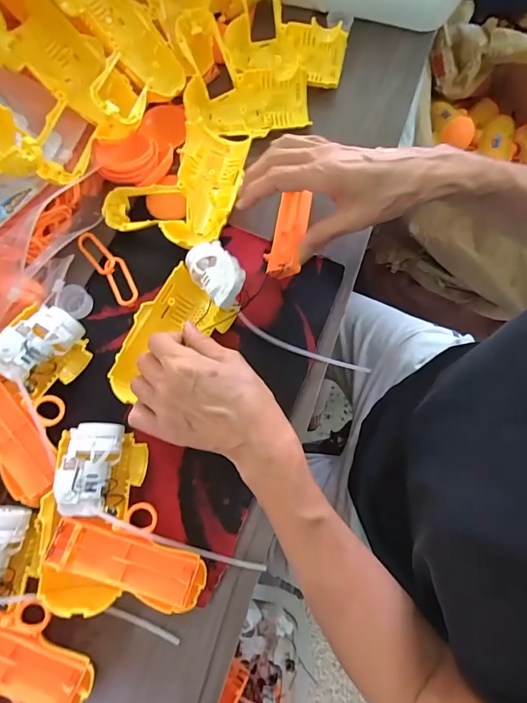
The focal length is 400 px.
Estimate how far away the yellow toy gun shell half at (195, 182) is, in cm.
40.2
